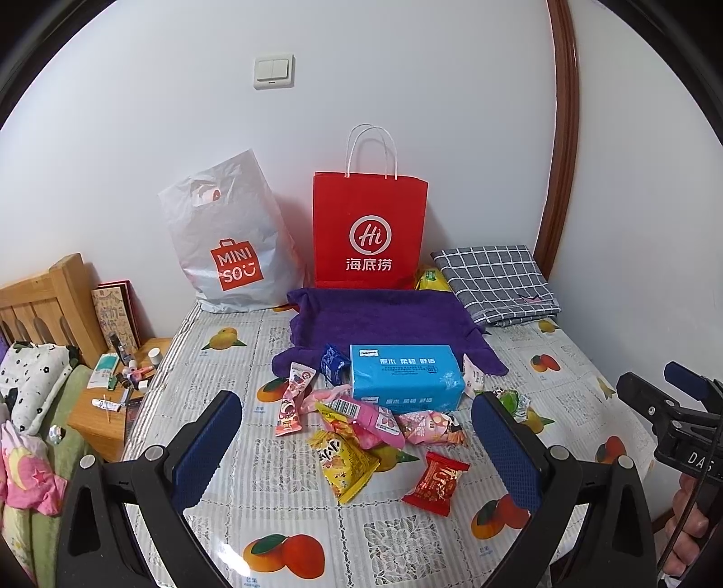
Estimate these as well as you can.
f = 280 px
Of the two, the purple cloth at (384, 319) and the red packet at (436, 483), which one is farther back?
purple cloth
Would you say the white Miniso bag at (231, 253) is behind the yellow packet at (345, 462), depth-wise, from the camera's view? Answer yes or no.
Yes.
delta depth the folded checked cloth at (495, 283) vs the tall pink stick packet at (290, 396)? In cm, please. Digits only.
27.8
